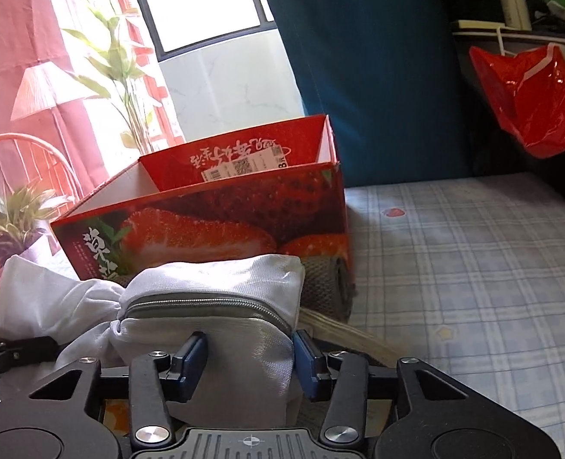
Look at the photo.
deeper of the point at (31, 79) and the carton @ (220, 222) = The point at (31, 79)
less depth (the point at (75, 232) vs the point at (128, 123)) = The point at (75, 232)
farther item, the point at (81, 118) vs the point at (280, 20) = The point at (81, 118)
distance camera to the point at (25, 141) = 50.9 cm
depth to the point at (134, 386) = 6.8 cm
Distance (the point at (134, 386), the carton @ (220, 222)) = 20.0 cm
